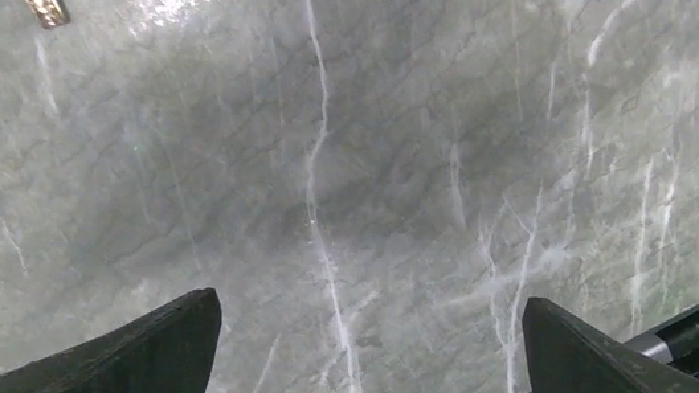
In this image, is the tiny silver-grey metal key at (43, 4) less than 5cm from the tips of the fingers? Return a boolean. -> false
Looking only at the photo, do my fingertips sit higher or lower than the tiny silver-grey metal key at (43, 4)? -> lower
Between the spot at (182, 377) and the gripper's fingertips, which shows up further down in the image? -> the spot at (182, 377)
